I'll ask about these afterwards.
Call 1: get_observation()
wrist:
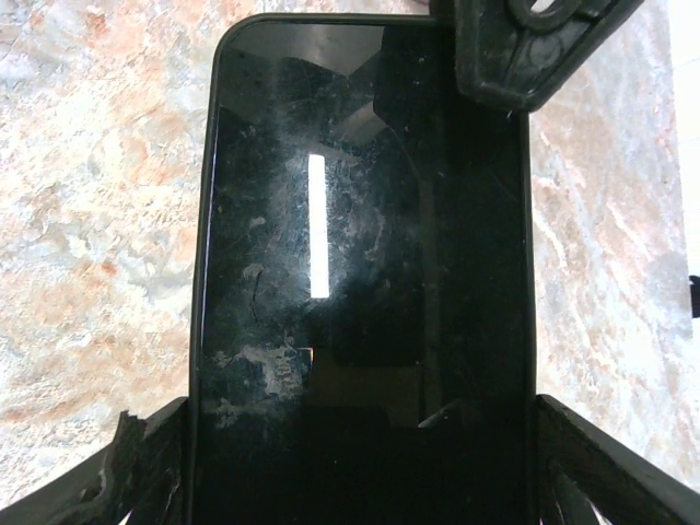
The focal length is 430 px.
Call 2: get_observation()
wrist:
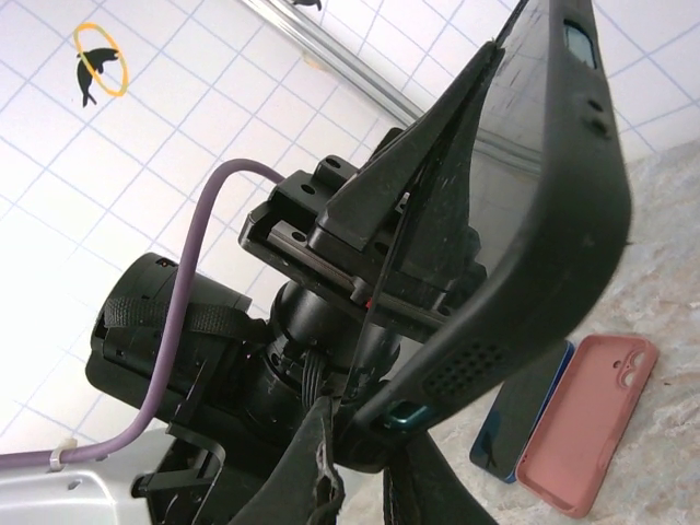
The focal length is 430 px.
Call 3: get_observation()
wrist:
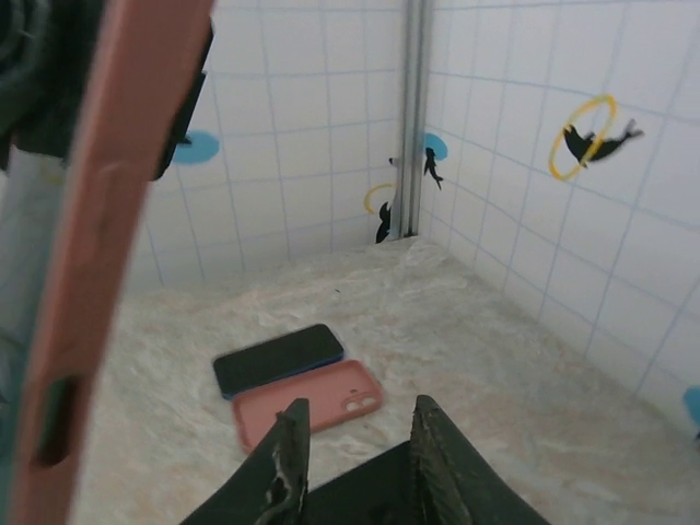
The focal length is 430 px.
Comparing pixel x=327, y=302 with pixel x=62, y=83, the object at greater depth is pixel x=327, y=302.
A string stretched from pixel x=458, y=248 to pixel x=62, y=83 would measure 699 millimetres.
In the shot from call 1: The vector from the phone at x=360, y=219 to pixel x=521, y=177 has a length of 37 millimetres.
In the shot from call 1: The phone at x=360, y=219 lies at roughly 91 millimetres from the camera.
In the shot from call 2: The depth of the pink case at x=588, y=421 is 344 millimetres.
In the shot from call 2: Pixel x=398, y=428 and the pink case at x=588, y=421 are 347 millimetres apart.
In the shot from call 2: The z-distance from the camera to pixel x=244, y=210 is 666 millimetres.
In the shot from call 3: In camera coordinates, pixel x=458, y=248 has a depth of 734 millimetres.
